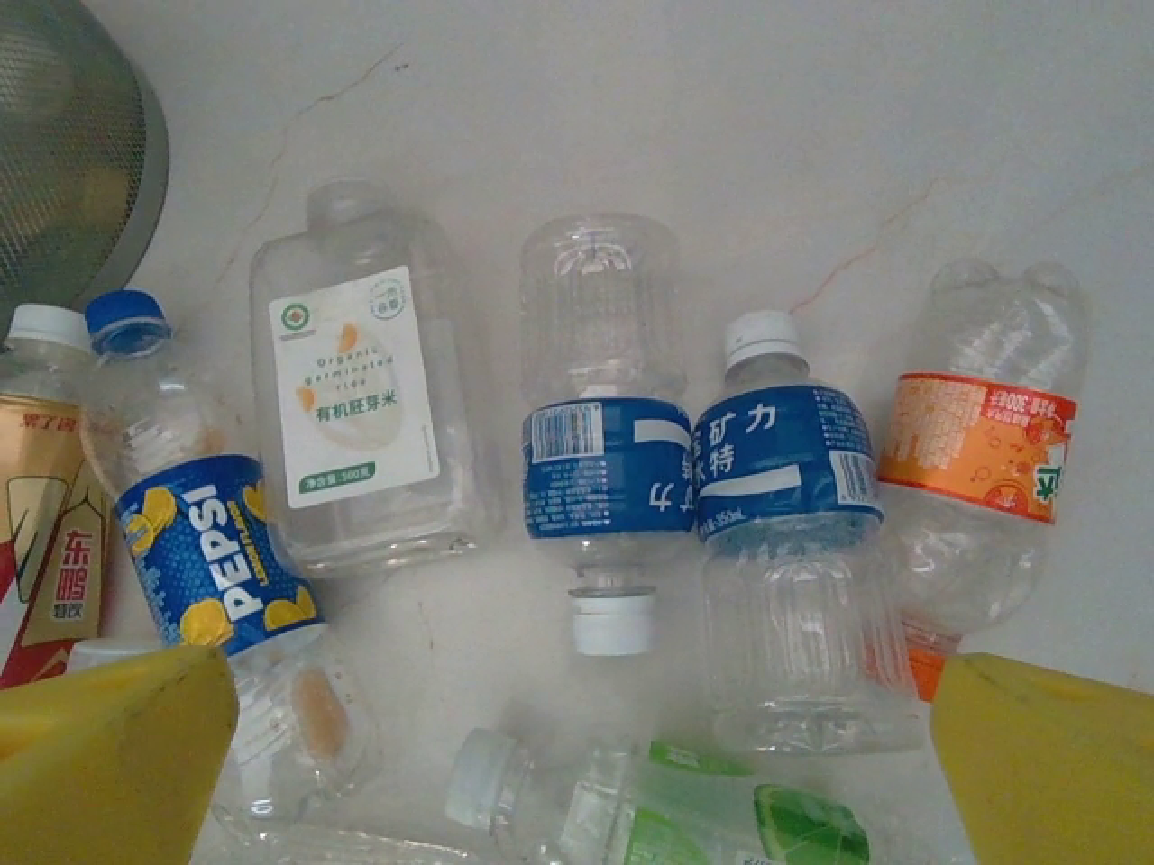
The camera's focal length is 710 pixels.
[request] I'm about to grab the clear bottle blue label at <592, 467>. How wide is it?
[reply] It measures about 5.9 centimetres.
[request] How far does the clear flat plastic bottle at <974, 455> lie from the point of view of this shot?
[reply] Maybe 23.4 centimetres.
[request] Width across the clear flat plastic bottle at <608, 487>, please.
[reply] It's about 5.9 centimetres across.
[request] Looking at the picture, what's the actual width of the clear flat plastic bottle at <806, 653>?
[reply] Maybe 5.8 centimetres.
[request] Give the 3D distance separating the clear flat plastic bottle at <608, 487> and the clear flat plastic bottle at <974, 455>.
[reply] 12.2 centimetres or so.
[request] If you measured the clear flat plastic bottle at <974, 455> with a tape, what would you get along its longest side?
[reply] Around 14.6 centimetres long.
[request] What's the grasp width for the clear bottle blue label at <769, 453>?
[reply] Somewhere near 6.0 centimetres.
